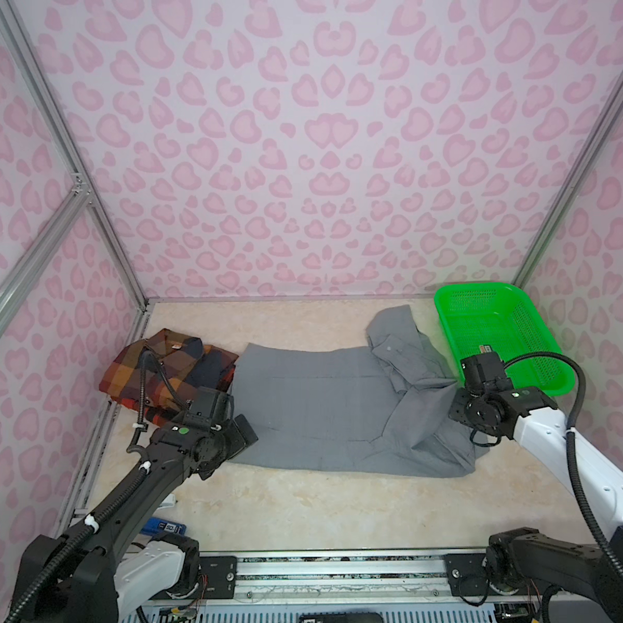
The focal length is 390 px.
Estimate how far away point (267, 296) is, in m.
1.25
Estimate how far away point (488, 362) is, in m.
0.66
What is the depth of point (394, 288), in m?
1.25
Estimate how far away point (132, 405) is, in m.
0.96
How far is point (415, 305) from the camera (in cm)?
121.3
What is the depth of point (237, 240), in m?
1.11
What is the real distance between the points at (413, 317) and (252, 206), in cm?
57.2
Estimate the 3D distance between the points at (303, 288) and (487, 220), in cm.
56.1
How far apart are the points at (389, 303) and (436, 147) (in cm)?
46.3
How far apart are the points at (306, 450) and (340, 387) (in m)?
0.19
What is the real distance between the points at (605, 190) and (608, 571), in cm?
82.3
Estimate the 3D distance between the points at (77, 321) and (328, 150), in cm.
73.5
